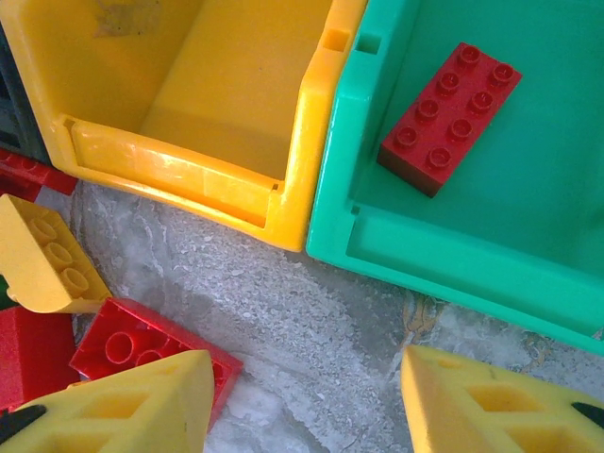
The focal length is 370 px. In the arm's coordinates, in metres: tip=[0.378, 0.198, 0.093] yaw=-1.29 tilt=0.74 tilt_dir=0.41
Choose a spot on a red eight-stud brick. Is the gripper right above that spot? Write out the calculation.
Red eight-stud brick: pixel (450, 119)
Where the gripper would land: (327, 354)
Error right in the picture ≈ 0.058 m
Error up in the picture ≈ 0.095 m
Picture right, in the arm's axes = (cos(yaw), sin(yaw)) = (cos(-1.29), sin(-1.29)) = (0.277, -0.961)
Picture up, in the arm's axes = (-sin(yaw), cos(yaw)) = (0.961, 0.277)
Move = error right × picture right + error up × picture up = 0.058 × (0.277, -0.961) + 0.095 × (0.961, 0.277) = (0.107, -0.029) m
Target = tip + move = (0.378, 0.198) + (0.107, -0.029) = (0.485, 0.169) m
Distance to move = √(0.107² + (-0.029)²) = 0.111 m
Lined up (within 0.02 m)? 0.111 ≥ 0.02, so no
